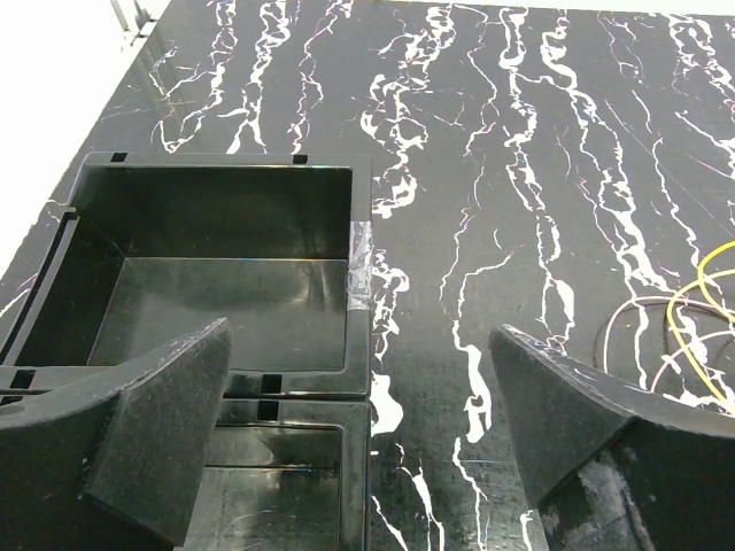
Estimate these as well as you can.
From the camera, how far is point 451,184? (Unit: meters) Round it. 0.31 m
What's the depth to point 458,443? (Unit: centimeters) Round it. 22 cm
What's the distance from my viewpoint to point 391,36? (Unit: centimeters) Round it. 41 cm
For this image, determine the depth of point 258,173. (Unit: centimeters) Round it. 22 cm
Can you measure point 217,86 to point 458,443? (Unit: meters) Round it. 0.34 m
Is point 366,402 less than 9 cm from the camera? no
